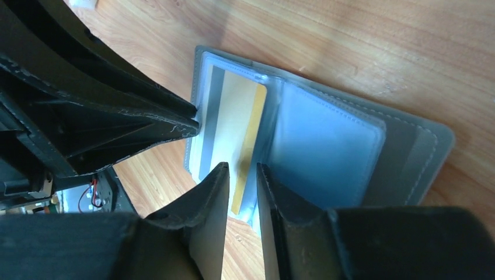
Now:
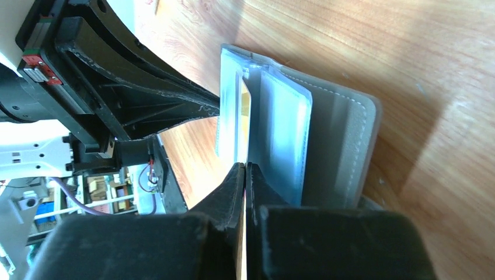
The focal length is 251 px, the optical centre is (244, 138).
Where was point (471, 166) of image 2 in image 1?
out of view
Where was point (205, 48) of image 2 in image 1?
[175, 50]
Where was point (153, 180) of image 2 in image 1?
[97, 203]
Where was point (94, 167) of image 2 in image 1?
[15, 197]
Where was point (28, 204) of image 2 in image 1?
out of view
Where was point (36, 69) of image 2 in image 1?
out of view
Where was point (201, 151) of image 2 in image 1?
[170, 170]
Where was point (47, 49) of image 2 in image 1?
out of view
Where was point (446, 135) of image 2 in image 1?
out of view
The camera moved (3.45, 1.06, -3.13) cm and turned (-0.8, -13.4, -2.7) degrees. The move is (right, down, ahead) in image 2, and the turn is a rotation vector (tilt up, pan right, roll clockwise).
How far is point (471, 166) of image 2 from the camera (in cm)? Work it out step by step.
Match in image 1: out of view, so can't triangulate
Depth by eye ≈ 7.9 cm
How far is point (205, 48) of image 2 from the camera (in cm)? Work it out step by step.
Match in image 1: (175, 50)
Lens distortion: small
Corrected for the turn = (175, 50) rotated by (0.8, 13.4, 2.7) degrees = (239, 47)
Parallax in x = 239 - 205 = 34 px
Pixels from centre = 239 - 244 = -5 px
Depth = (focal length × move right - pixels from centre × move ahead) / parallax = (251 × 3.45 - (-5) × (-3.13)) / 34 = (865.95 - 15.65) / 34 = 850.3 / 34 = 25.0 cm
